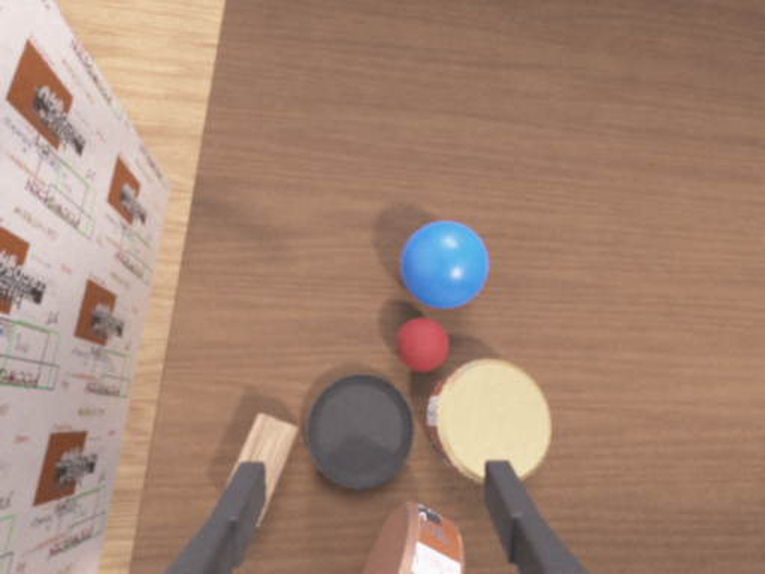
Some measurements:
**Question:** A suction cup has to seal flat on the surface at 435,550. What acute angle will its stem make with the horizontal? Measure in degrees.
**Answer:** 48°.

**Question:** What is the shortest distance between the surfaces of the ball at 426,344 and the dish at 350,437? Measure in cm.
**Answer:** 1.7 centimeters.

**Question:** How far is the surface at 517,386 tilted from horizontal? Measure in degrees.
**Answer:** 0°.

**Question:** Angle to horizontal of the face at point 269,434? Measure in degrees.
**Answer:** 0°.

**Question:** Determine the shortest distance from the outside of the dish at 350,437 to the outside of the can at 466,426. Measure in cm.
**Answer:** 1.2 centimeters.

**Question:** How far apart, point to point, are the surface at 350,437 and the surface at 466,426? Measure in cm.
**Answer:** 8.4 centimeters.

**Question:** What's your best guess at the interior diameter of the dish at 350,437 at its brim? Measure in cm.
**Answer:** 7.5 centimeters.

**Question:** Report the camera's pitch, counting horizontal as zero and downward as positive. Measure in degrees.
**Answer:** 70°.

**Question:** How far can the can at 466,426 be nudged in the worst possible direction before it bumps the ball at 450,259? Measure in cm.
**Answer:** 4.3 centimeters.

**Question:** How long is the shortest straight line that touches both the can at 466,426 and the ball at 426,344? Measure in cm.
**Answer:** 1.1 centimeters.

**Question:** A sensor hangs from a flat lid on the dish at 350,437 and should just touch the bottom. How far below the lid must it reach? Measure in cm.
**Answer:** 0.9 centimeters.

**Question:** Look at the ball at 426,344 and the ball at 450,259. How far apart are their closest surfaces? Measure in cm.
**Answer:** 1.1 centimeters.

